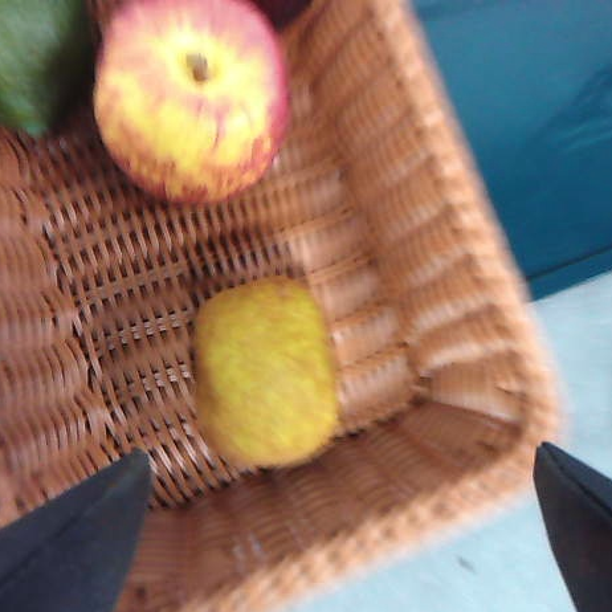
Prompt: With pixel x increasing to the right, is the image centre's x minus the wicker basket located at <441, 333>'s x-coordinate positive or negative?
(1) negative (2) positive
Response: (1) negative

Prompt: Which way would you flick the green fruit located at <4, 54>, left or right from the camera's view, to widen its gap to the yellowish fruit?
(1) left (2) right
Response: (1) left

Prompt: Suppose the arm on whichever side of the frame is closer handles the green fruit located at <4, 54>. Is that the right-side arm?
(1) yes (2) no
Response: (2) no

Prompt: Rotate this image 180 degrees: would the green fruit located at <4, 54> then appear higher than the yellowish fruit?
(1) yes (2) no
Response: (2) no

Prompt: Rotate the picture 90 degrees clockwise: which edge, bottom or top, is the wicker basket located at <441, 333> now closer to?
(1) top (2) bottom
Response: (2) bottom

